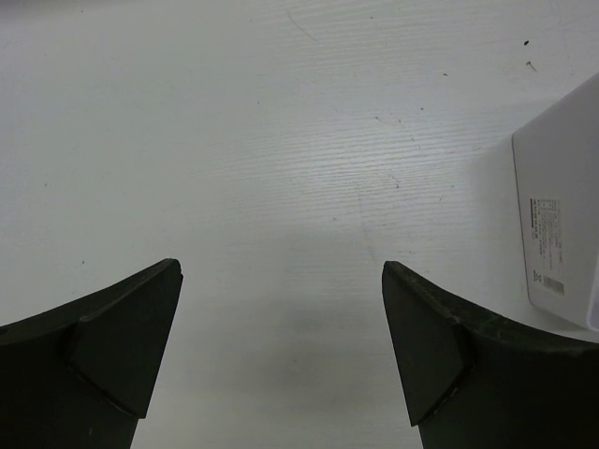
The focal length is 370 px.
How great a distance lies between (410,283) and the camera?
114mm

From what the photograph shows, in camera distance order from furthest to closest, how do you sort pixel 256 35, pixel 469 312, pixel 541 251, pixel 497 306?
pixel 256 35
pixel 497 306
pixel 541 251
pixel 469 312

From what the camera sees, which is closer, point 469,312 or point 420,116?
point 469,312

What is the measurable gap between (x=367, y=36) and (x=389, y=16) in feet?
0.081

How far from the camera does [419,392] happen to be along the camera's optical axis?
10.5 centimetres

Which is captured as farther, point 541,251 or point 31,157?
point 31,157

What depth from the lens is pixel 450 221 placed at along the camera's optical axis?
297mm

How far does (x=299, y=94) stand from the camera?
1.044 feet

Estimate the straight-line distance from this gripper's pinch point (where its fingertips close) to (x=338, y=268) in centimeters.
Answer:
16.6

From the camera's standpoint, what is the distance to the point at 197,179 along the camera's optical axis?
33.0cm

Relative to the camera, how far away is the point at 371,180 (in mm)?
307

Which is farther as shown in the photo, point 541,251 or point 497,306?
point 497,306

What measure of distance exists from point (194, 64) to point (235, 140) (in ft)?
0.272

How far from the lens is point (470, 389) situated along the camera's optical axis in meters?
0.075

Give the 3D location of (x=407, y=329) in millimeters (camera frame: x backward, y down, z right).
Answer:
(-116, 32, 36)

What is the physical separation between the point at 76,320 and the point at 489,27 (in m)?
0.352

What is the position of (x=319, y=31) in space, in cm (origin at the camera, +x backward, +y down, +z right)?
(-31.7, -17.1, 2.4)

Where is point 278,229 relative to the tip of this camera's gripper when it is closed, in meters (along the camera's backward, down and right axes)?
(-0.168, -0.015, -0.007)

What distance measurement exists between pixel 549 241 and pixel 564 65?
0.150 metres

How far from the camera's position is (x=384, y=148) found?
30.6 cm

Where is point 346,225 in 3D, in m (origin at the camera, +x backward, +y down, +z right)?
(-0.309, -0.002, 0.046)

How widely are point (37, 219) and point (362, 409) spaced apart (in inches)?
13.76

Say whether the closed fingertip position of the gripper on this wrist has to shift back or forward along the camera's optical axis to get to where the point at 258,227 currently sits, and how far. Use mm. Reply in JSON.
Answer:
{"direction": "forward", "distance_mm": 171}

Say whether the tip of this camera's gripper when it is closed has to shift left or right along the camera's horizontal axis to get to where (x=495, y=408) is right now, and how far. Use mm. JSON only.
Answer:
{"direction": "right", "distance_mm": 43}

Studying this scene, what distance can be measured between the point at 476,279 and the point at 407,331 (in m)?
0.209

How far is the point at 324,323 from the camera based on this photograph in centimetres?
31.0

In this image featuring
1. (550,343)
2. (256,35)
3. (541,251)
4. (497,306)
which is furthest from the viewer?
(256,35)
